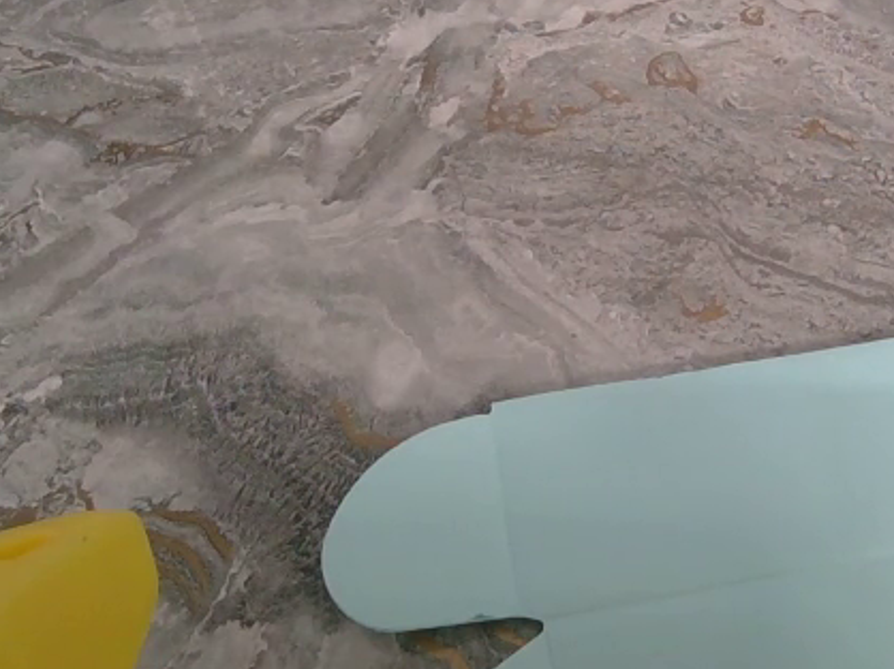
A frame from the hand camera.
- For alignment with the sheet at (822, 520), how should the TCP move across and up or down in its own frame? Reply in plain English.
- It's 4.7 centimetres right and 4.0 centimetres down.
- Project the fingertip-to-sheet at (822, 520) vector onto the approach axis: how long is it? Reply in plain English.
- 4.8 centimetres ahead.
